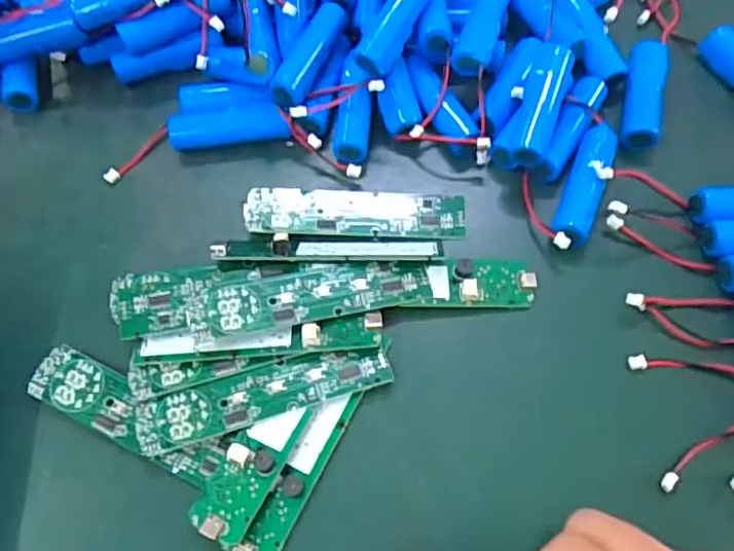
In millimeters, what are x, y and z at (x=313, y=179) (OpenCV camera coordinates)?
(-30, -54, 356)

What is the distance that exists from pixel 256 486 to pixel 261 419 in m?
0.029

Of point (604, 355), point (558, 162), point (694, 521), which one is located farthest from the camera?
point (558, 162)

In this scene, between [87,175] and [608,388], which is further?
[87,175]

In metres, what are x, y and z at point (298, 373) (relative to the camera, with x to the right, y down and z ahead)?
(-0.032, 0.046, 0.297)

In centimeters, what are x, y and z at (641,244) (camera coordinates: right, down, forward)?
(14.0, -1.6, 32.5)

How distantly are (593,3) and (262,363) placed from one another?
0.955ft

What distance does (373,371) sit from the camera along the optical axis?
0.296 metres

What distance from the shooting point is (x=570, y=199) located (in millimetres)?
328

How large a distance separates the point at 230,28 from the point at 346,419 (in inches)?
9.65

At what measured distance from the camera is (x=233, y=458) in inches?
10.86

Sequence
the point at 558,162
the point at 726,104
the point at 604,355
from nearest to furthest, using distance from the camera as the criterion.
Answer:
the point at 604,355 < the point at 558,162 < the point at 726,104

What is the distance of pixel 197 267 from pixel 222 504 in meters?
0.117

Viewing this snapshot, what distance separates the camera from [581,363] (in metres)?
0.302

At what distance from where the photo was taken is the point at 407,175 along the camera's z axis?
36.0 centimetres

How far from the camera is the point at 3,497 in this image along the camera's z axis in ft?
0.910

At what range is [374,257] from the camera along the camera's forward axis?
12.54 inches

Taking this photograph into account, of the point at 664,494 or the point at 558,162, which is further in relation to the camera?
the point at 558,162

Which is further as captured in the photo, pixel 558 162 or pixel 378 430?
pixel 558 162

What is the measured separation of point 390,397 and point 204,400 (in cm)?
8.5

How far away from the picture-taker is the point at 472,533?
0.269 m

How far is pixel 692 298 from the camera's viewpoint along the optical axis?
1.036ft

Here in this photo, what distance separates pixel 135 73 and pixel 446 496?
0.962 ft
